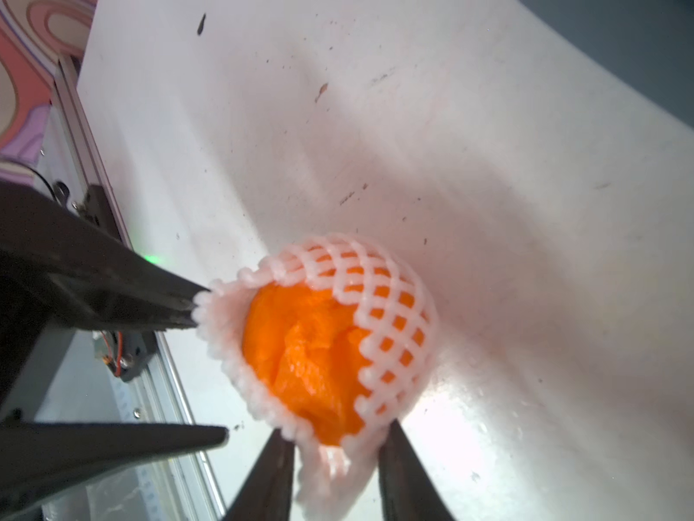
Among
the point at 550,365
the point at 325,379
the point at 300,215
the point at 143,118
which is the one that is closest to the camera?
the point at 325,379

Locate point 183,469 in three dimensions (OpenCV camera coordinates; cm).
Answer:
(-14.0, 16.7, 24.6)

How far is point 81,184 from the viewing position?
1.164 ft

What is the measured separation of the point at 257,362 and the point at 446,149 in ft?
0.348

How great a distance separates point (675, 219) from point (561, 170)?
3.2cm

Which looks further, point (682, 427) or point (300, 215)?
point (300, 215)

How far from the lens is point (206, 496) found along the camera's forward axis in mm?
229

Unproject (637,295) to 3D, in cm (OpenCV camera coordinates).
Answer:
(9.2, 1.0, 9.5)

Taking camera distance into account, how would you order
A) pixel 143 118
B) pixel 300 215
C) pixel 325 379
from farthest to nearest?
pixel 143 118 > pixel 300 215 > pixel 325 379

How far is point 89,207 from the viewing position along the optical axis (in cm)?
31.4

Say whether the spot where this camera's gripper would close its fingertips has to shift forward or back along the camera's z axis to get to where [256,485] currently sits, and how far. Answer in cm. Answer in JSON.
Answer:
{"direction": "back", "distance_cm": 3.1}

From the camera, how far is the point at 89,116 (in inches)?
13.34

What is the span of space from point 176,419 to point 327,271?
24.2cm

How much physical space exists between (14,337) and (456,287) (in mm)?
166

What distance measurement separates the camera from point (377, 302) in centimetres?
9.3

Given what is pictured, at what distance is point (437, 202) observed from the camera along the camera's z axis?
4.97 inches

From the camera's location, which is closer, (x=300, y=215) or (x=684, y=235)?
(x=684, y=235)

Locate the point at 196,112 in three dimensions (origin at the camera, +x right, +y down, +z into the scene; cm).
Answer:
(-11.5, -10.5, 21.9)

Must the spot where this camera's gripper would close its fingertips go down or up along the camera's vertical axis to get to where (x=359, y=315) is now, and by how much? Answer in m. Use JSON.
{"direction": "up", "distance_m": 0.035}

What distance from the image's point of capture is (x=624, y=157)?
9.5cm

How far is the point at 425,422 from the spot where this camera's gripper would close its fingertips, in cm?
5.6

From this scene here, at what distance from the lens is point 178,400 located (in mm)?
247

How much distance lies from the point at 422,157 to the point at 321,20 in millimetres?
94

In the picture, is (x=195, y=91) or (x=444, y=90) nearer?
(x=444, y=90)

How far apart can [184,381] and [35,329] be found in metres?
0.158

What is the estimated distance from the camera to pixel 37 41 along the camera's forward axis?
0.363 metres

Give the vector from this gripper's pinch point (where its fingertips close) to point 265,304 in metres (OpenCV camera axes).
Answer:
(-0.026, -0.037, 0.003)
